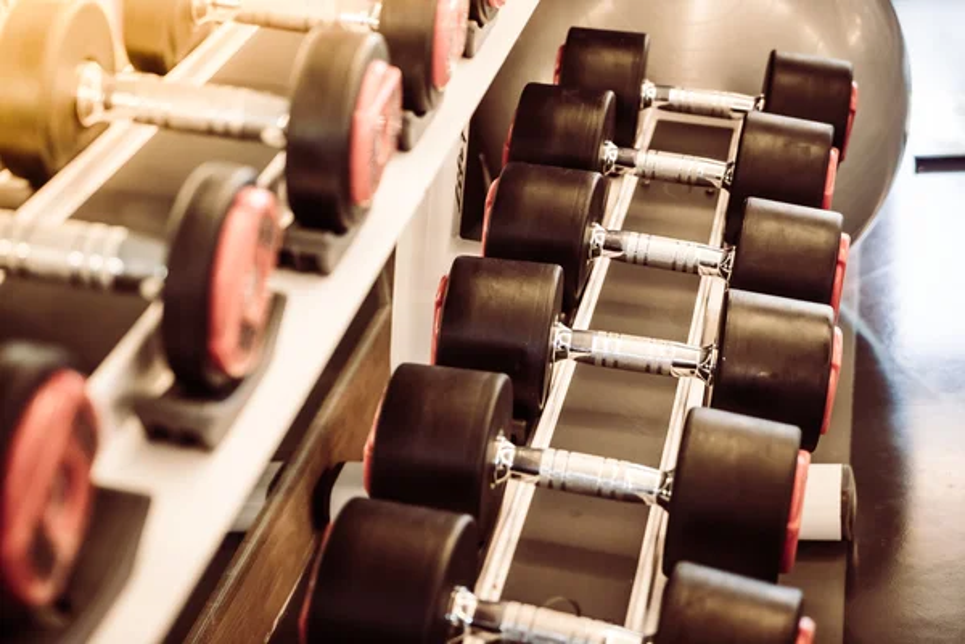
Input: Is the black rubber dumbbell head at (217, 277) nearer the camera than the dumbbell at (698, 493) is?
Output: Yes.
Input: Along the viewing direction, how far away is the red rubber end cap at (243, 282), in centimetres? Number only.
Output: 100
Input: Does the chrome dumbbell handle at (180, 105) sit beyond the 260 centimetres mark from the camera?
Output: No.
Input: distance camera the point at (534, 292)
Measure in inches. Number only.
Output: 55
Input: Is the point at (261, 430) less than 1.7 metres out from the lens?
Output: Yes.
